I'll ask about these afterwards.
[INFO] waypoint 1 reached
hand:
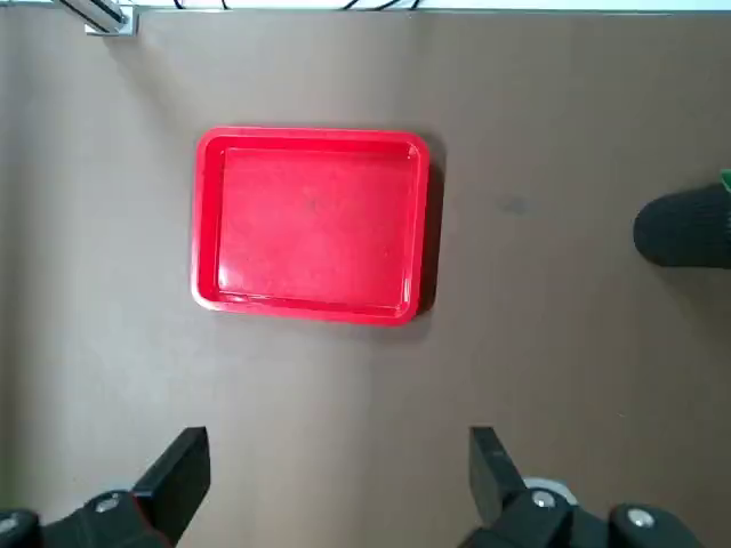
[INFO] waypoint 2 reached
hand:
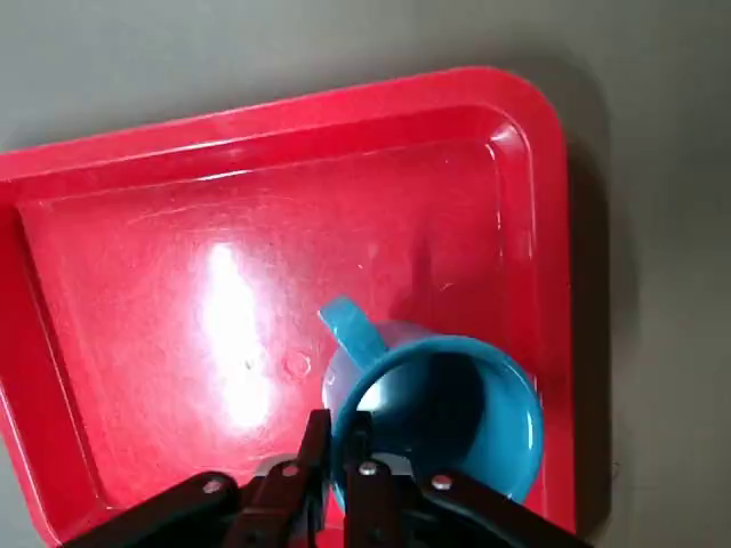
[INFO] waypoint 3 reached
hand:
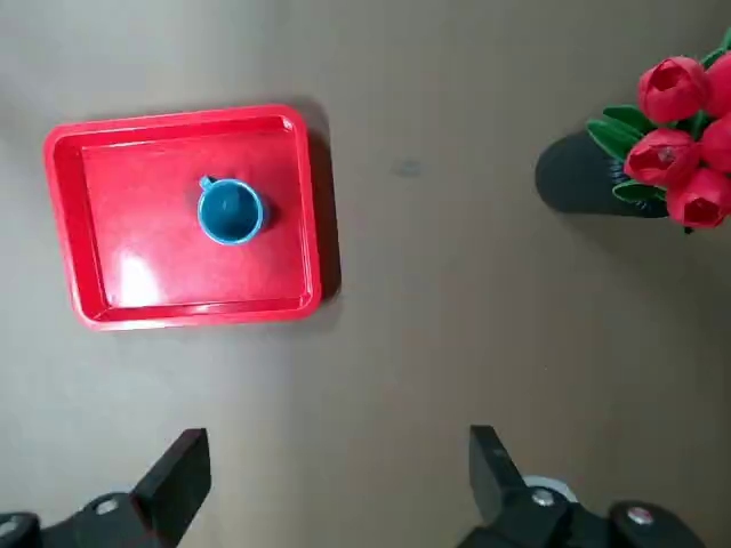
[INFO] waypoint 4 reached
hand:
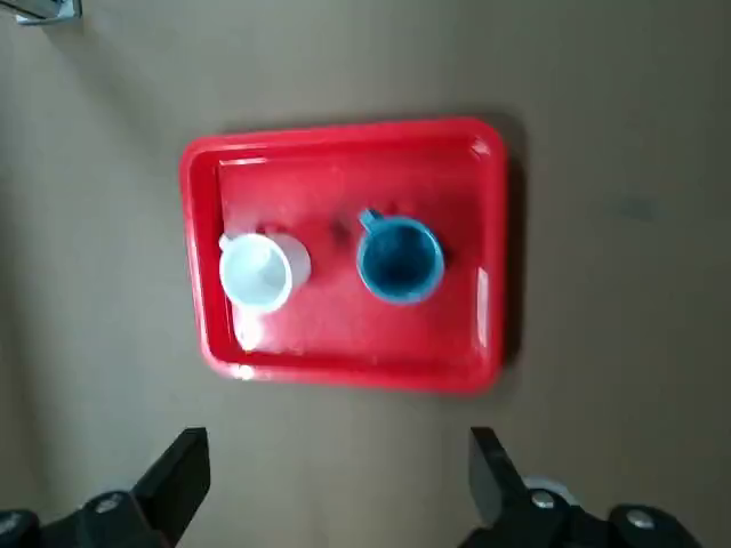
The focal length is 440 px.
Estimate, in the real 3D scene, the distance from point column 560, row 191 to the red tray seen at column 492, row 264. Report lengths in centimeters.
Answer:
9.3
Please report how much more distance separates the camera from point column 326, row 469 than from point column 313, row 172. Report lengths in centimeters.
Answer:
7.2
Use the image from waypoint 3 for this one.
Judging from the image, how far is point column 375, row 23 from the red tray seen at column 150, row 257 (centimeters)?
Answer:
41.7
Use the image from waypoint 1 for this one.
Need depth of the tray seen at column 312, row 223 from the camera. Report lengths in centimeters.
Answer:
64.6
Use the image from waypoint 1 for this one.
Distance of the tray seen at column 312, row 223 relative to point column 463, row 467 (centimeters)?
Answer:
41.4
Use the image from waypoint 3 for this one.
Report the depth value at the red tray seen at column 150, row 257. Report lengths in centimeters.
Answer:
59.2
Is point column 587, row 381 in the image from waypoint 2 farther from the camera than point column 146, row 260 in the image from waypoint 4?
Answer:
Nope
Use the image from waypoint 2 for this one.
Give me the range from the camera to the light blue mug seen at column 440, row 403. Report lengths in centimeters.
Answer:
18.1
